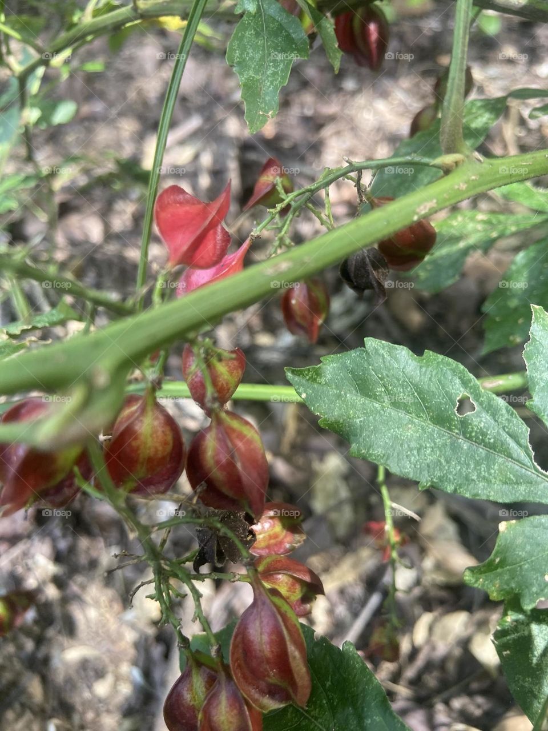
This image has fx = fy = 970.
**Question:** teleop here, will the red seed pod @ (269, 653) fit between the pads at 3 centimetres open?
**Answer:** yes

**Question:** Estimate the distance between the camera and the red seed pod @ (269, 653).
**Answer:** about 19.6 centimetres

